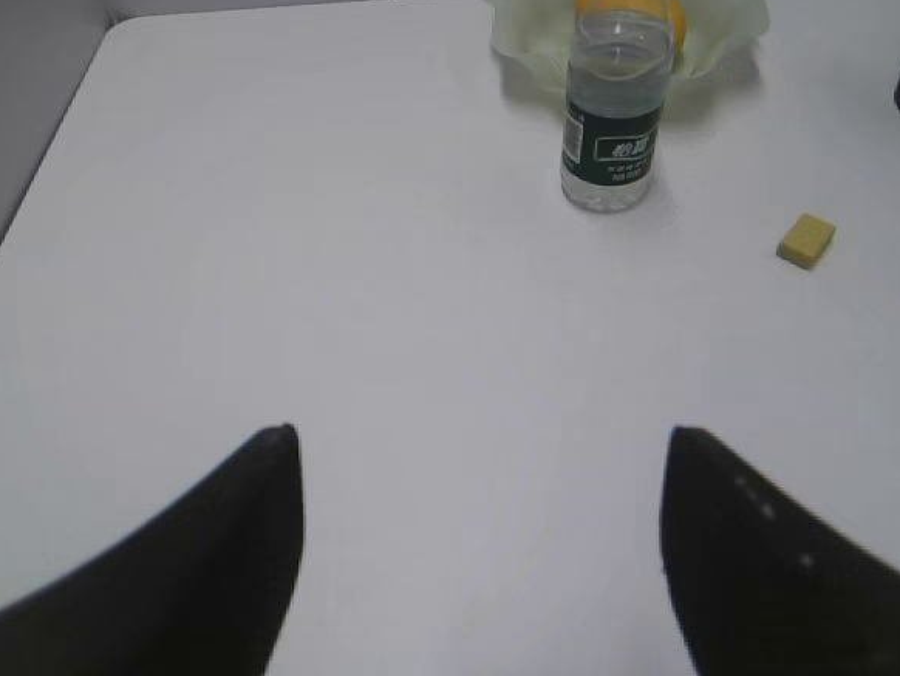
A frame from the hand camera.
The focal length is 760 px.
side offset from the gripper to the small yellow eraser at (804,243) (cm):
19.8 to the right
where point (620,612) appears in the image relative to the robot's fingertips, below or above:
below
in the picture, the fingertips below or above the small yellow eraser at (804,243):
below
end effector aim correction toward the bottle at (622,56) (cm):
8.3 to the right and 3.6 up
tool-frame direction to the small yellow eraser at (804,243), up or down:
down
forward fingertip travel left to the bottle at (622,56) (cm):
33.2
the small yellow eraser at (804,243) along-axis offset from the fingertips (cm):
33.0
